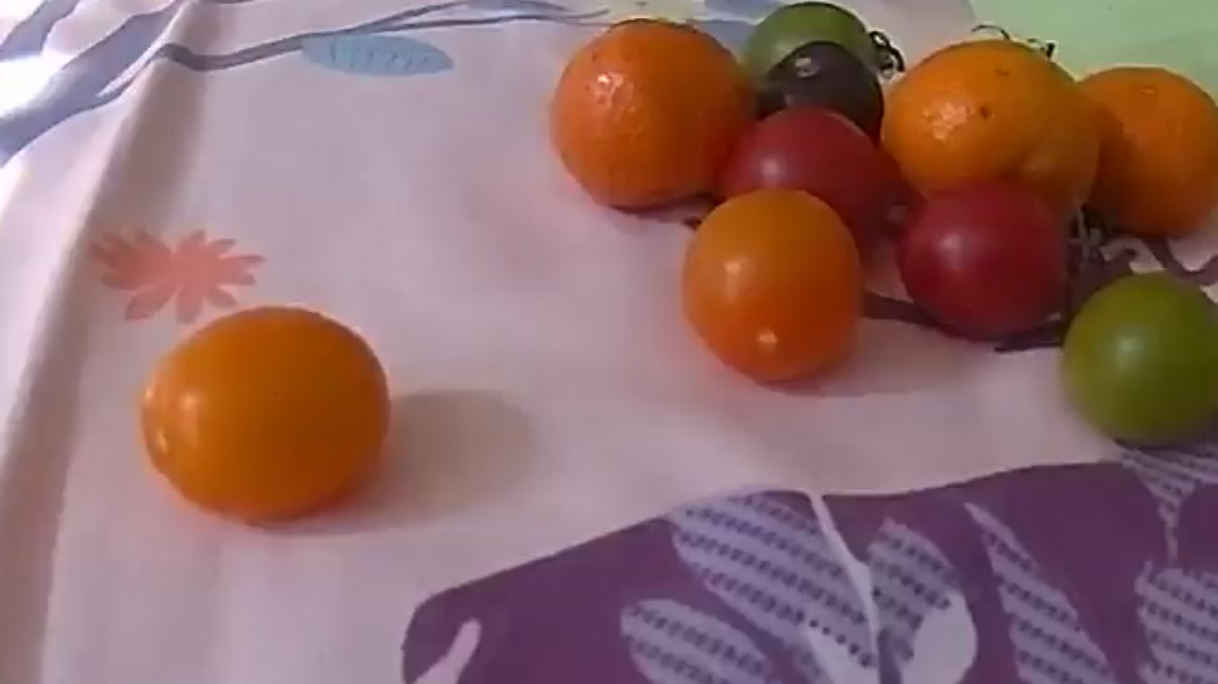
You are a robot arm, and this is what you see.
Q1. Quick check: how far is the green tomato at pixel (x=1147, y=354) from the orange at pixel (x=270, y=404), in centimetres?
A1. About 12.6 centimetres apart.

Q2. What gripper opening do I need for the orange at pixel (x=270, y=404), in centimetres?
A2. My estimate is 3.4 centimetres.

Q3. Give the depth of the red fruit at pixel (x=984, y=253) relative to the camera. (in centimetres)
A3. It's roughly 21.2 centimetres from the lens.

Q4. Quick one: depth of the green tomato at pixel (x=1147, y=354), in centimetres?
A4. The camera is 19.1 centimetres from the green tomato at pixel (x=1147, y=354).

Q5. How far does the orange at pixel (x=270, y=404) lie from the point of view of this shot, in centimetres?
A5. It's roughly 17.7 centimetres from the lens.

